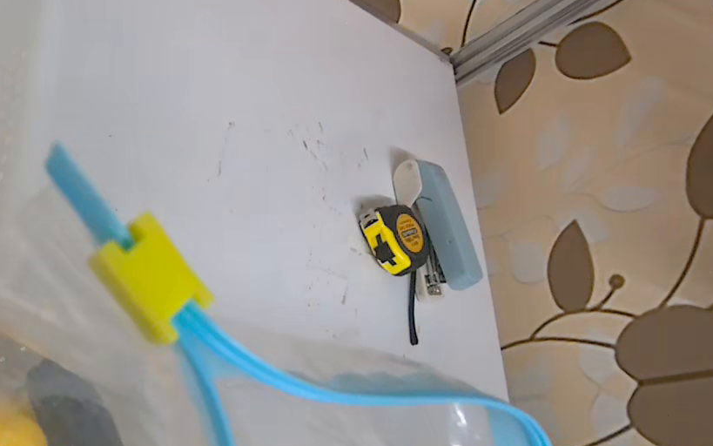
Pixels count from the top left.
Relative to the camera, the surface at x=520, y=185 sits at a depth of 35.0 in.
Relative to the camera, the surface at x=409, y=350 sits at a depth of 25.0 in.
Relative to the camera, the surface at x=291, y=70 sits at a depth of 25.0 in.
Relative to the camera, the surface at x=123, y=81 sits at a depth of 18.2 in.
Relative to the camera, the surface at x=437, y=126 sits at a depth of 33.0 in.
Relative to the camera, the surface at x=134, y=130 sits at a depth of 17.9 in.
